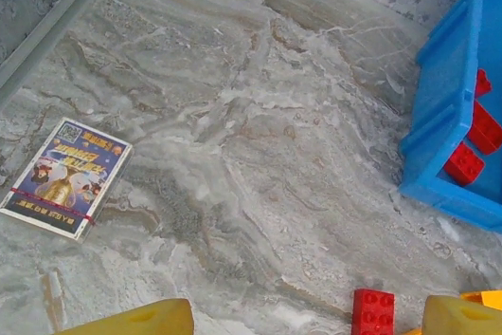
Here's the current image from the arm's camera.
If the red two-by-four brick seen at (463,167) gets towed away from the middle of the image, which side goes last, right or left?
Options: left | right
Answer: left
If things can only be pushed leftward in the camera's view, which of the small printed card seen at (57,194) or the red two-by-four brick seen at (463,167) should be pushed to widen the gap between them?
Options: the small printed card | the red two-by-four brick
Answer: the small printed card
